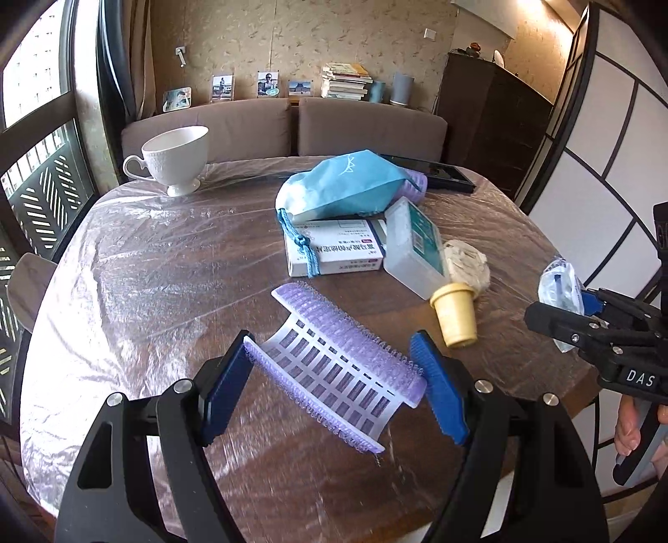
Give the 3D distance separating the point at [242, 362] and the point at [438, 354]. Answer in mm. -> 72 millimeters
Which is nearest the camera out of the point at [482, 416] and the point at [438, 354]? -> the point at [482, 416]
Looking at this photo, is the point at [309, 278] or the point at [242, 362] farther from where the picture was taken? -> the point at [309, 278]
Which would the camera see as farther away: the point at [244, 290] or the point at [231, 446]? -> the point at [244, 290]
How far does the point at [329, 314] lie from the point of view of this shot, in mm? -> 94 millimeters
How far apart are the point at [309, 278] and the point at [482, 416] in real space, point to point, in mm? -> 157 millimeters
